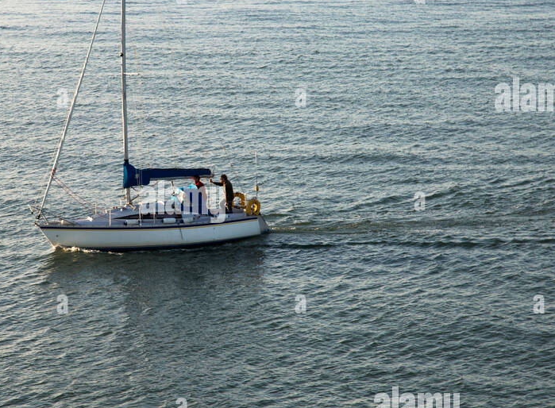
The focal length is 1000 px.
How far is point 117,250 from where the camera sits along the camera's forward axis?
66.1 m

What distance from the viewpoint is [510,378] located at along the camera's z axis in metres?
51.9

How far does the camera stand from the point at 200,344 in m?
55.4

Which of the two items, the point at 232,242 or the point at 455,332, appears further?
the point at 232,242

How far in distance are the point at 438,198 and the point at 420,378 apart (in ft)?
72.9

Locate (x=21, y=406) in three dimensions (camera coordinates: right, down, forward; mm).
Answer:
(-12760, 10111, 48910)

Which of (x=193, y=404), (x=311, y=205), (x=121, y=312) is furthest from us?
(x=311, y=205)

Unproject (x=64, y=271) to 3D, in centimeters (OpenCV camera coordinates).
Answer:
(-1368, 436, 6350)

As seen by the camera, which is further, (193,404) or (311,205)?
(311,205)

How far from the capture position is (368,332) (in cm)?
5591

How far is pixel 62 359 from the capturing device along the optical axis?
175 ft

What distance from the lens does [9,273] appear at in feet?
205

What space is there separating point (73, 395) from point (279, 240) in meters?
21.3

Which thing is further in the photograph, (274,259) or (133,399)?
(274,259)

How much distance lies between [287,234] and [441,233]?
32.9 feet

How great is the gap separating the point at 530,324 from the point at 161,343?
20.5 metres

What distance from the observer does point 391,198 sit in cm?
7182

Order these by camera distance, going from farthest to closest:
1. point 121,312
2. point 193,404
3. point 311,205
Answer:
1. point 311,205
2. point 121,312
3. point 193,404

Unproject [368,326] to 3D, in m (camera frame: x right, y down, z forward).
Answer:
(5.03, 6.86, 56.49)

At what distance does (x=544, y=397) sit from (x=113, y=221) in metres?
29.6

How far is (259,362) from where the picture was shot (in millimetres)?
53385

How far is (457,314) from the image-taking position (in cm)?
5772

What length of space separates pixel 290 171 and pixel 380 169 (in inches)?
266
